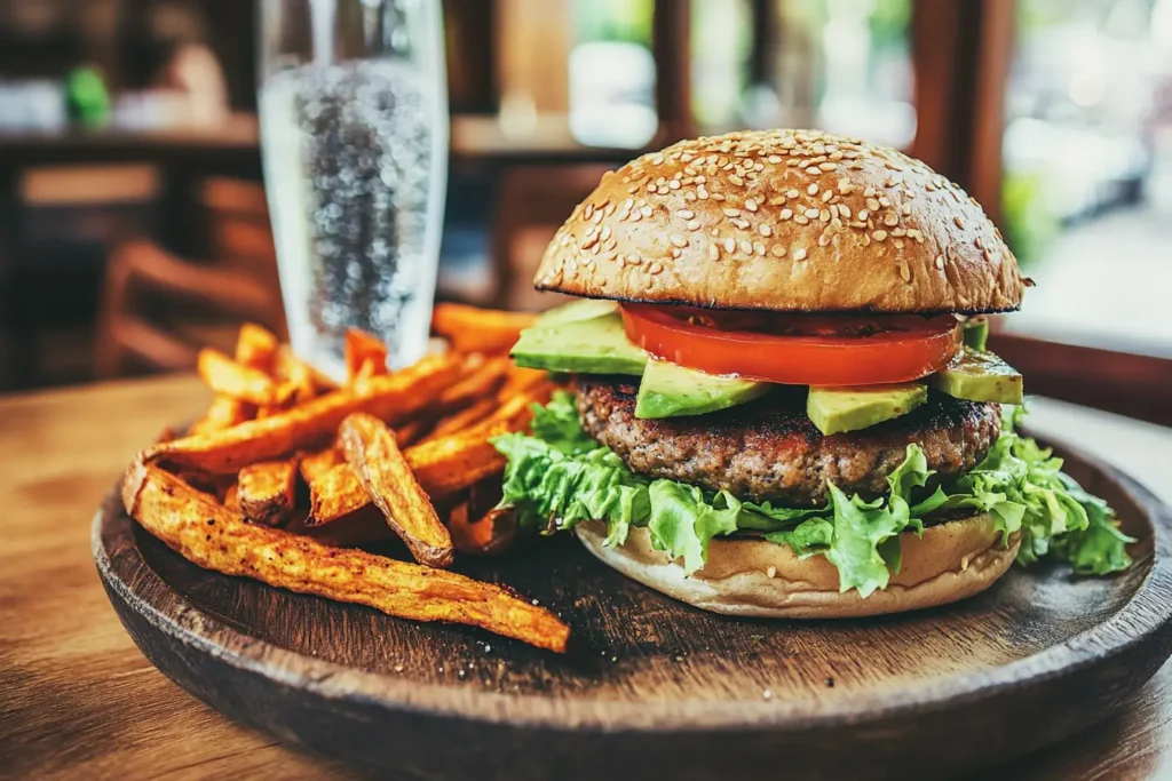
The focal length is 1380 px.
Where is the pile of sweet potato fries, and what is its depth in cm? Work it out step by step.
Position in the image: (355, 473)
Opposite edges: (127, 470), (499, 473)
Size in the image = √((499 − 127)² + (473 − 470)²) = 372 px
Actual size ≈ 9.5 cm
Distance = focal length × actual size ÷ size in the image = 1380 × 9.5 ÷ 372 = 35.2 cm
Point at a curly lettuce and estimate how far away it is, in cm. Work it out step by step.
Position in the image: (831, 528)
Opposite edges: (503, 486), (1126, 538)
Size in the image = √((1126 − 503)² + (538 − 486)²) = 625 px
Actual size ≈ 15.2 cm
Distance = focal length × actual size ÷ size in the image = 1380 × 15.2 ÷ 625 = 33.6 cm
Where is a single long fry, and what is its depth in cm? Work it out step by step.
Position in the image: (326, 565)
Opposite edges: (126, 501), (565, 638)
Size in the image = √((565 − 126)² + (638 − 501)²) = 460 px
Actual size ≈ 10.5 cm
Distance = focal length × actual size ÷ size in the image = 1380 × 10.5 ÷ 460 = 31.5 cm
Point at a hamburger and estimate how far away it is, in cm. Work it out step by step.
Position in the image: (790, 388)
Opposite edges: (541, 265), (1127, 556)
Size in the image = √((1127 − 541)² + (556 − 265)²) = 654 px
Actual size ≈ 15.7 cm
Distance = focal length × actual size ÷ size in the image = 1380 × 15.7 ÷ 654 = 33.1 cm
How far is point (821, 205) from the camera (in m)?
0.328
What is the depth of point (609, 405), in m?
0.350
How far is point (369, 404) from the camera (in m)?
0.373
